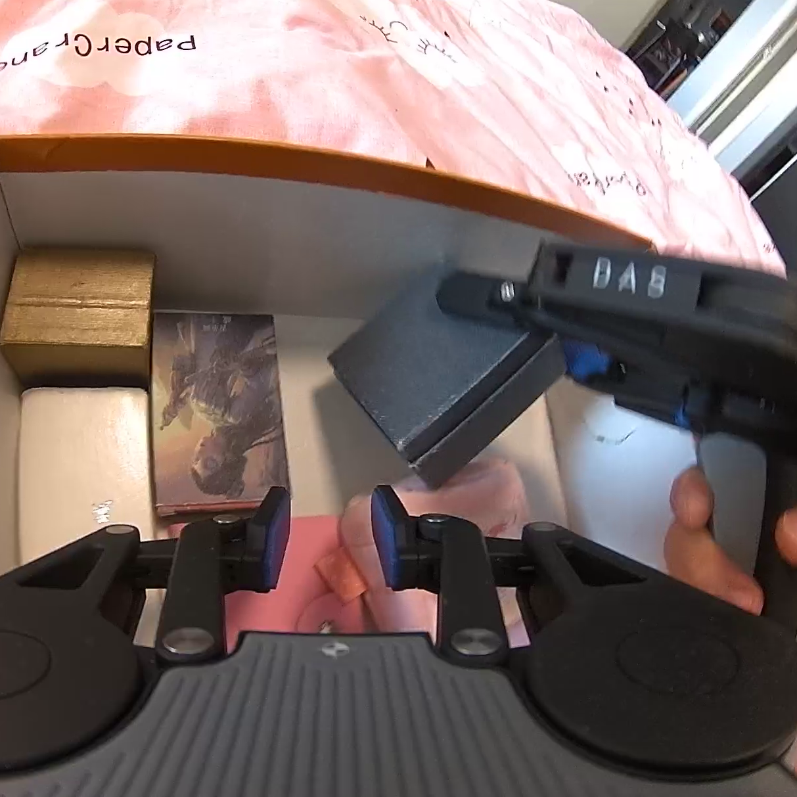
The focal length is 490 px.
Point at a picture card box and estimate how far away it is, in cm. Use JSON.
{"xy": [221, 410], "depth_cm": 20.0}
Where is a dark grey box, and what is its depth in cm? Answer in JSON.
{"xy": [438, 377], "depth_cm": 17.3}
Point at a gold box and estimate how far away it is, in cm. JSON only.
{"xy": [80, 315], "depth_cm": 16.0}
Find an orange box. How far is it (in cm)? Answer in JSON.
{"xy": [215, 154], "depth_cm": 14.3}
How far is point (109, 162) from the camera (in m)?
0.137
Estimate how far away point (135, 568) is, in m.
0.087
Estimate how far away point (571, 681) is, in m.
0.047
